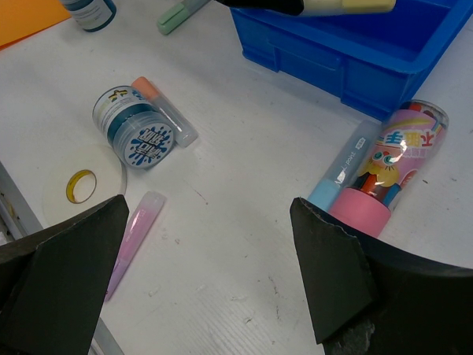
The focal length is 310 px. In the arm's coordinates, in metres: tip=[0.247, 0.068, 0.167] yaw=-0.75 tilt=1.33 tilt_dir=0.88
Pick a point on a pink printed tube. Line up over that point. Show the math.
Pink printed tube: at (394, 162)
Going straight down, the gripper lands at: (256, 255)
Error right in the picture ≈ 0.119 m
Error up in the picture ≈ 0.059 m
Picture right, in the arm's axes = (cos(yaw), sin(yaw)) = (cos(-0.75), sin(-0.75)) = (0.732, -0.682)
Picture up, in the arm's axes = (-sin(yaw), cos(yaw)) = (0.682, 0.732)
Move = error right × picture right + error up × picture up = 0.119 × (0.732, -0.682) + 0.059 × (0.682, 0.732) = (0.127, -0.038) m
New position = tip + move = (0.247, 0.068) + (0.127, -0.038) = (0.374, 0.030) m
Distance to move = √(0.127² + (-0.038)²) = 0.133 m
Lined up to begin with (within 0.02 m)? 0.133 ≥ 0.02, so no
